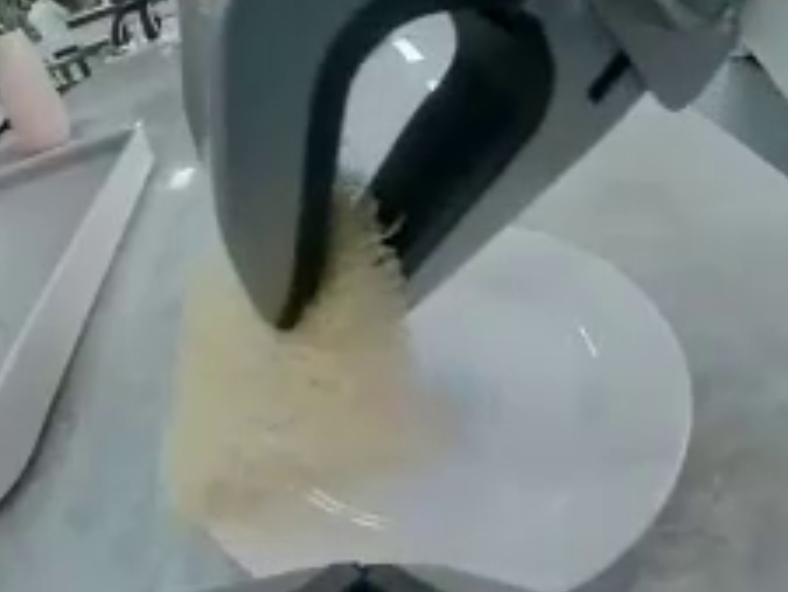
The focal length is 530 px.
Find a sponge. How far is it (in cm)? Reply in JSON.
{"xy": [323, 404], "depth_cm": 12.9}
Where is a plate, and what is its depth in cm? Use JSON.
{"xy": [555, 373], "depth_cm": 15.1}
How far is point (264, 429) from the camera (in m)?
0.129
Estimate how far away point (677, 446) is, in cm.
12.0
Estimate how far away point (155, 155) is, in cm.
38.8
